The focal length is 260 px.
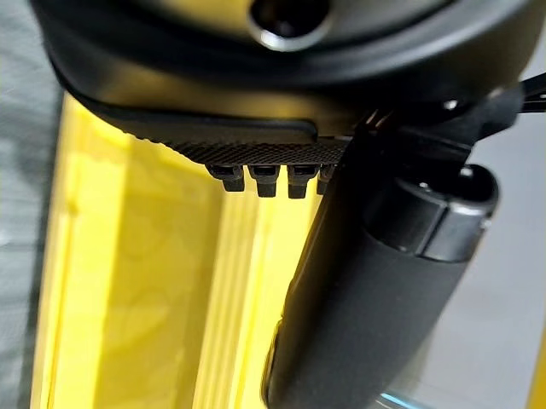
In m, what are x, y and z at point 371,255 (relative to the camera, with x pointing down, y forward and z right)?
(0.010, 0.065, 0.022)

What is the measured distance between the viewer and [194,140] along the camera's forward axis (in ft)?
0.223

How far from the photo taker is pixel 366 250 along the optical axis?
0.065m

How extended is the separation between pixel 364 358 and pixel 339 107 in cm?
7.3

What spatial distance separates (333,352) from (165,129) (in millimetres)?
79

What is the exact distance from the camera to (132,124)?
2.36 inches

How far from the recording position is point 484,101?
0.168 ft

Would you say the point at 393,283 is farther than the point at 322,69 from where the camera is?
Yes

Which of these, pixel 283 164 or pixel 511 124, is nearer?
pixel 511 124

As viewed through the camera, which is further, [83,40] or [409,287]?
[409,287]

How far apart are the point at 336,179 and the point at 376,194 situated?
14 mm

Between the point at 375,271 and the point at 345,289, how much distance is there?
1.0 centimetres

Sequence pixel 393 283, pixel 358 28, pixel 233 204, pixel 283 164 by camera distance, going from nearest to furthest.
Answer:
1. pixel 358 28
2. pixel 393 283
3. pixel 283 164
4. pixel 233 204

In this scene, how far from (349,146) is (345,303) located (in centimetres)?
4.3

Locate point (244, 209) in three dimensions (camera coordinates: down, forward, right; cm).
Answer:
(-0.6, 25.3, -3.8)

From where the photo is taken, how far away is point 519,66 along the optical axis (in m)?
0.047

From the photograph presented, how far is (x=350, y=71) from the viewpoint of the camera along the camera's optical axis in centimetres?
4.5

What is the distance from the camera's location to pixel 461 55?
42 millimetres

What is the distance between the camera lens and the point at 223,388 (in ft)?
0.845

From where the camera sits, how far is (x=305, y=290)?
79 mm

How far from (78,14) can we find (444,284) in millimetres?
93

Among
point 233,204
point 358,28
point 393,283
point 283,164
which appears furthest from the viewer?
point 233,204

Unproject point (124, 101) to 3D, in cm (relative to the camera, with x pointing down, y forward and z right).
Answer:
(-2.4, 5.4, -3.3)
